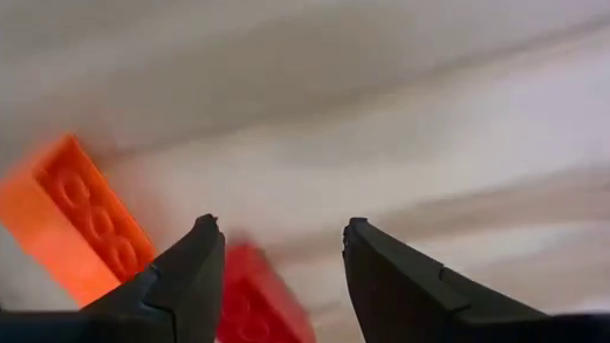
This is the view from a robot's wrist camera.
Prompt: If the image were flipped only top to bottom, which side of the orange block at (55, 204) would the red block at (266, 335) be on, left or right?
[A] left
[B] right
Response: B

Prompt: In standard image coordinates, is the x value of the orange block at (55, 204) less than half the image width?
[A] yes
[B] no
Response: A

